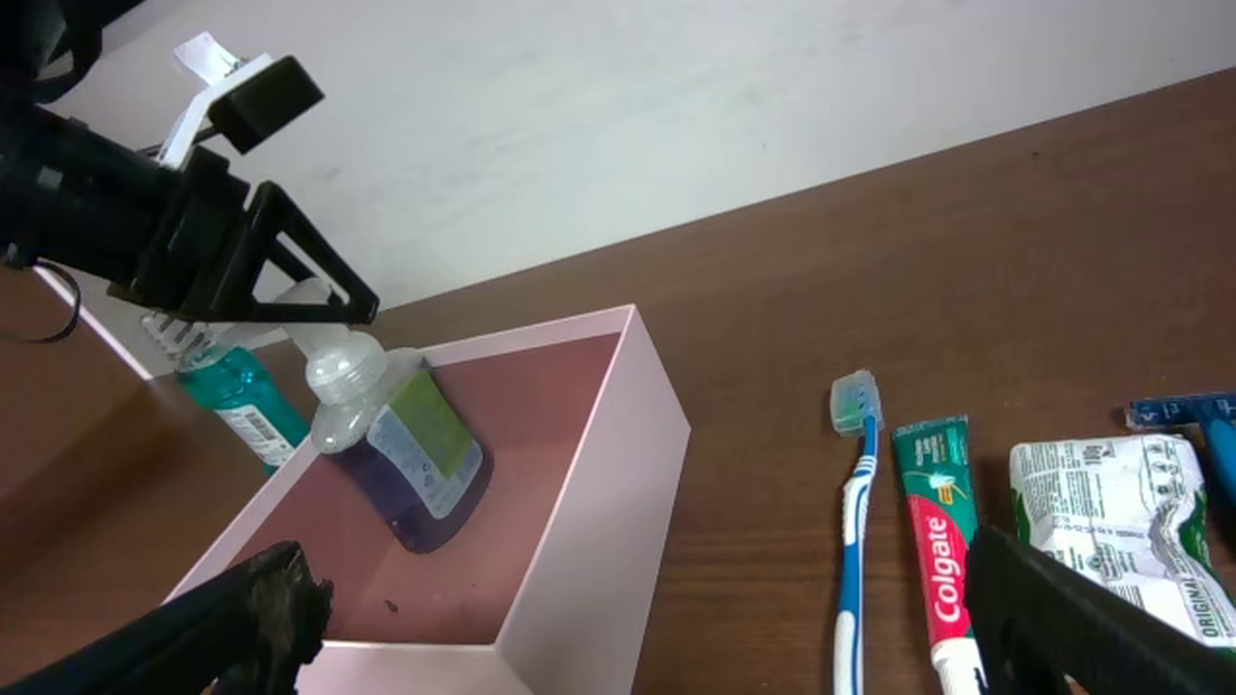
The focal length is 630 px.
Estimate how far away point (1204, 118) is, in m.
0.431
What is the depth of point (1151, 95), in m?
0.483
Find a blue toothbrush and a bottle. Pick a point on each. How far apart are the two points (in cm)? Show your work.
Blue toothbrush: at (856, 396), depth ~ 32.7 cm
Bottle: at (389, 431), depth ~ 34.3 cm
Offset across the image ~ 25.1 cm
Depth offset = 34.3 - 32.7 = 1.6 cm
Straight-line distance = sqrt(offset across the image**2 + depth offset**2) = sqrt(25.1**2 + 1.6**2) = 25.2 cm
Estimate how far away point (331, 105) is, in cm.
63.6
